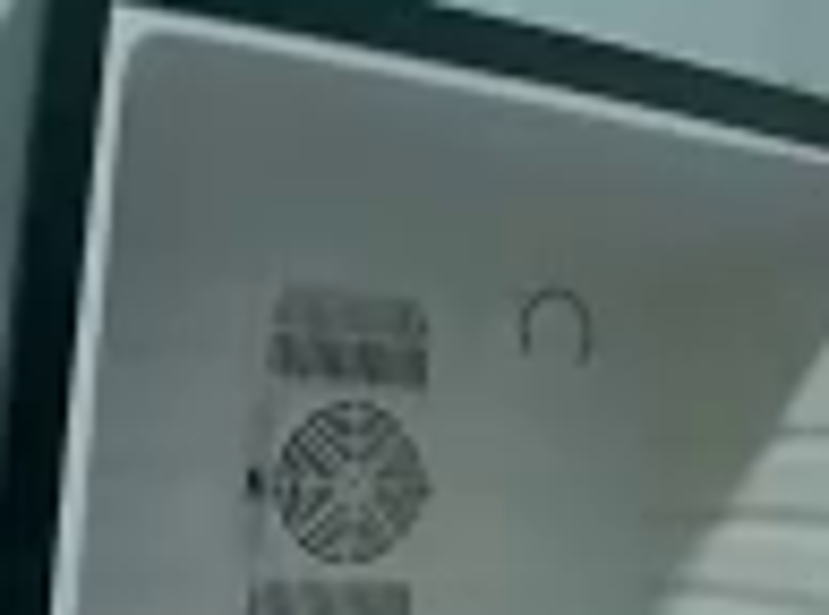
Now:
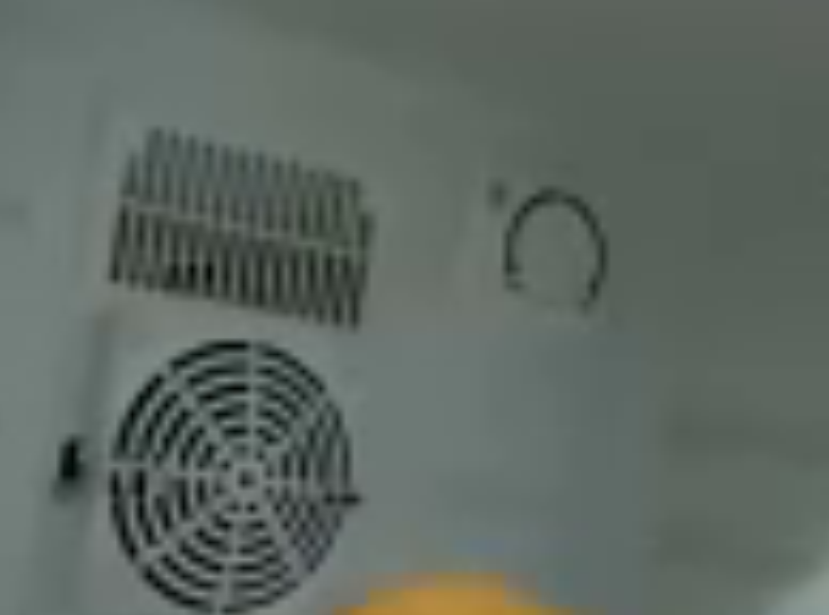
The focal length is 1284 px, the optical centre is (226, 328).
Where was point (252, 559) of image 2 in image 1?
[365, 530]
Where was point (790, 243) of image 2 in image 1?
[698, 316]
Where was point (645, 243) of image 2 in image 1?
[618, 317]
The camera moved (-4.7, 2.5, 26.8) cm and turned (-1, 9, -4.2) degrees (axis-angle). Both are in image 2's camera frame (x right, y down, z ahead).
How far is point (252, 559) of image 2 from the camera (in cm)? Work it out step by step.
Match in image 1: (365, 530)
Lens distortion: small
Corrected for the turn = (365, 530) rotated by (1, -9, 4.2) degrees = (149, 509)
Disparity in x = 149 - 252 = -103 px
Pixels from centre = 149 - 226 = -77 px
Depth = (focal length × move right - pixels from centre × move ahead) / disparity = (1284 × (-4.7) - (-77) × 26.8) / (-103) = (-6034.8 - (-2063.6)) / (-103) = -3971.2 / (-103) = 38.6 cm
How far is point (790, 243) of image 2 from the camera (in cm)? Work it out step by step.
Match in image 1: (698, 316)
Lens distortion: too large to triangulate
Depth by eye ≈ 41.1 cm
